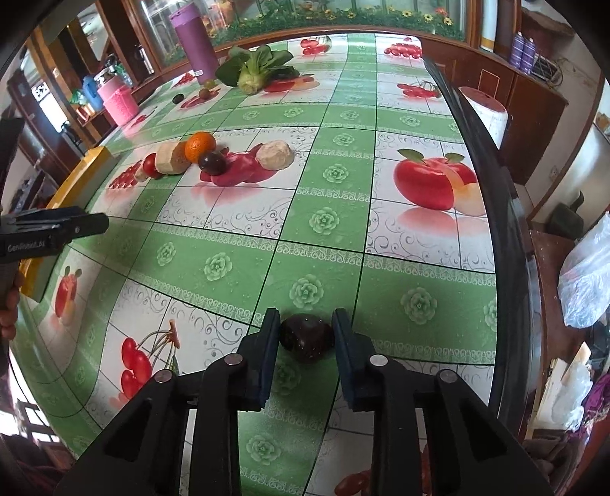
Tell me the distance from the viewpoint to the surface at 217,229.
The surface at 217,229 is at a depth of 17.4 cm.
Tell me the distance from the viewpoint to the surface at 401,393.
The surface at 401,393 is at a depth of 5.8 cm.
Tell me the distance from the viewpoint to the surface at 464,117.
The surface at 464,117 is at a depth of 19.4 cm.
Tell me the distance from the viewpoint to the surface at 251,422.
The surface at 251,422 is at a depth of 10.6 cm.
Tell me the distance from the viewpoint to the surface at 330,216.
The surface at 330,216 is at a depth of 16.2 cm.
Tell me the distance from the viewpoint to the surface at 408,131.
The surface at 408,131 is at a depth of 19.7 cm.
